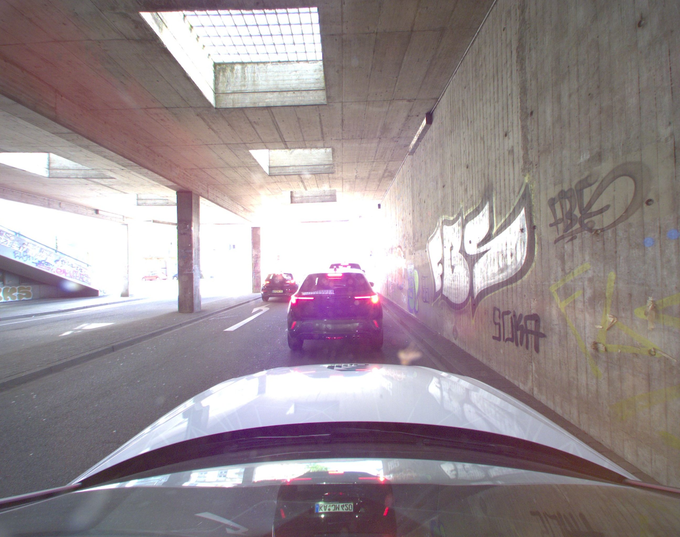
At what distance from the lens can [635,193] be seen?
5.85ft

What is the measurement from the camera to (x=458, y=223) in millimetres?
4525

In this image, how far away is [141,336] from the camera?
221 inches

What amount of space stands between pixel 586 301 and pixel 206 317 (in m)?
8.79

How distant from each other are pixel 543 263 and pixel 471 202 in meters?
1.76

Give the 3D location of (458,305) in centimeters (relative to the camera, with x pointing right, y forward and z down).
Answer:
(203, 453, 68)

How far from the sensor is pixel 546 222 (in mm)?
2582

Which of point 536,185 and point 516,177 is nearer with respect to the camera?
point 536,185

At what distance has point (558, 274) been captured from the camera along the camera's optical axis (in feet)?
7.97

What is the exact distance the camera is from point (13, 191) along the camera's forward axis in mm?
10222

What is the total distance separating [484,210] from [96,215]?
18.5 m

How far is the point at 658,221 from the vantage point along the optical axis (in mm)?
1669

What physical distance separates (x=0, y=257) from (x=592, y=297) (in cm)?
1962

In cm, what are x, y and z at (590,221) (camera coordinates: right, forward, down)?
(202, 209, -37)

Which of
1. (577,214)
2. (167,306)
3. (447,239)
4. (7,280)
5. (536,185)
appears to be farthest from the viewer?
(7,280)

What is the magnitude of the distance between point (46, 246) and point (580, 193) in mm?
22541

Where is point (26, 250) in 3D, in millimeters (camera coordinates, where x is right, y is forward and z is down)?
(-15048, 12024, -791)

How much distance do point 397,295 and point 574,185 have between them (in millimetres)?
7745

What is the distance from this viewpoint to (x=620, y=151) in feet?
6.13

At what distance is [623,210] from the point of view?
186cm

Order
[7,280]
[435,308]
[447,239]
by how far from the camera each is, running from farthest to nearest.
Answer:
[7,280] > [435,308] > [447,239]

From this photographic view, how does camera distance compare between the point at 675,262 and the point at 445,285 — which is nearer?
the point at 675,262

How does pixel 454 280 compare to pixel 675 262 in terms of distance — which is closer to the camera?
pixel 675 262
